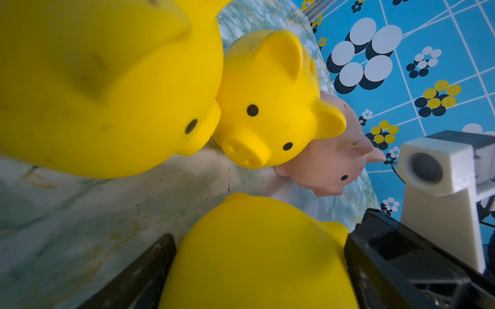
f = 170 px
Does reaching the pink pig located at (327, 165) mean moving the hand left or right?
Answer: right
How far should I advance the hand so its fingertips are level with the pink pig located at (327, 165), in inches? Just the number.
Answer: 3.6
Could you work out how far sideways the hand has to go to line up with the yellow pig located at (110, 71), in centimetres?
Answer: 4.0 to the left
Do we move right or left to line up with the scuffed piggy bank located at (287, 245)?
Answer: right
